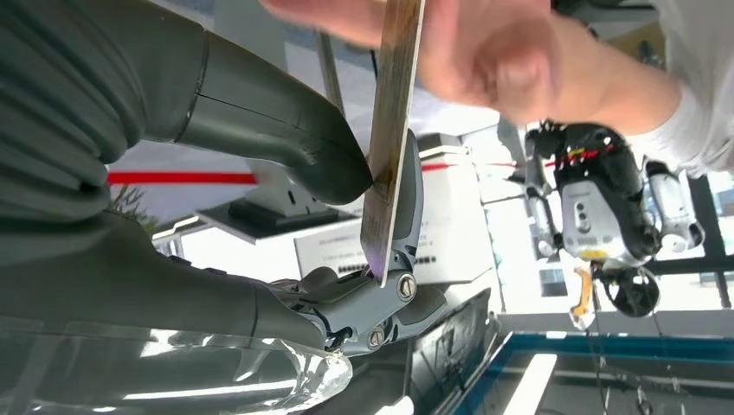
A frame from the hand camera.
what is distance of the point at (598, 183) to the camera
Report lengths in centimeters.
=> 154.6
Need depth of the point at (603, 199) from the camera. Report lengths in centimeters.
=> 150.9
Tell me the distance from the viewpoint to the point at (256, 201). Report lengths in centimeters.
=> 127.9
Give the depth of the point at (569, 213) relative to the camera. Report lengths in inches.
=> 65.3
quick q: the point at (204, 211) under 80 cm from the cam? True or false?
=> false
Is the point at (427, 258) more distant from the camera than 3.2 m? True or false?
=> true
